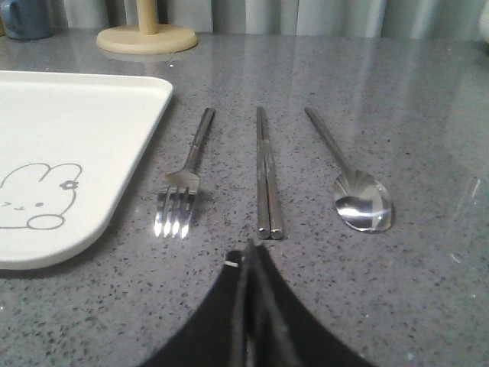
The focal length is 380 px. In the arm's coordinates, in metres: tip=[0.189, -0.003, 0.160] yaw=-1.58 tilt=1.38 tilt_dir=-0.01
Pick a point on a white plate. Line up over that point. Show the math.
White plate: at (77, 130)
Where the gripper would land: below the image
Offset right in the image ≈ -0.142 m
Offset up in the image ≈ 0.206 m
Image right, in the arm's axes = (cos(yaw), sin(yaw)) = (cos(-1.58), sin(-1.58)) = (-0.009, -1.000)
Image up, in the arm's axes = (-sin(yaw), cos(yaw)) = (1.000, -0.009)
Move = offset right × image right + offset up × image up = -0.142 × (-0.009, -1.000) + 0.206 × (1.000, -0.009) = (0.207, 0.140) m
New position = tip + move = (0.189, -0.003) + (0.207, 0.140) = (0.396, 0.137) m
Length of the move = √(0.207² + 0.140²) = 0.250 m
Lined up to begin with (within 0.02 m)? 0.250 ≥ 0.02, so no
